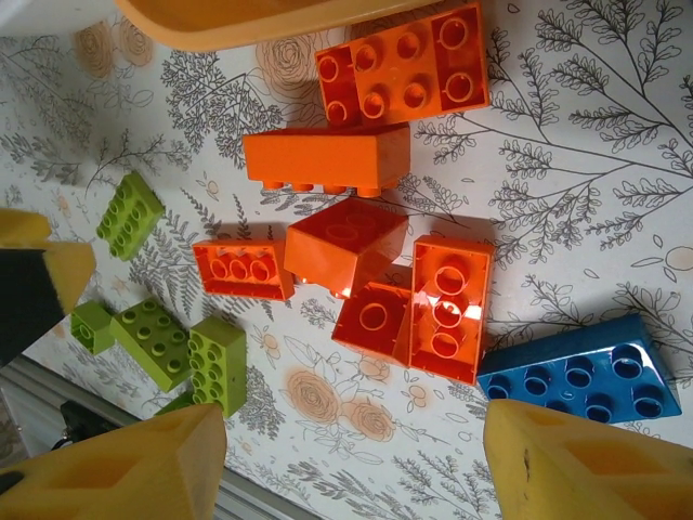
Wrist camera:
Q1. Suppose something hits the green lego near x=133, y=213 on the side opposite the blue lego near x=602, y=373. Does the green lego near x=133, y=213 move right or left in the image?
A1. Right.

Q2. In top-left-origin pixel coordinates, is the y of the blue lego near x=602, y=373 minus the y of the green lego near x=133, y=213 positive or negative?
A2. Positive.

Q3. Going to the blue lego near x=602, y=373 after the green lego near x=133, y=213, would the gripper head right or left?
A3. Right.

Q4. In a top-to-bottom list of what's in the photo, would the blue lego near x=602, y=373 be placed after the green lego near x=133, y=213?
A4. Yes.

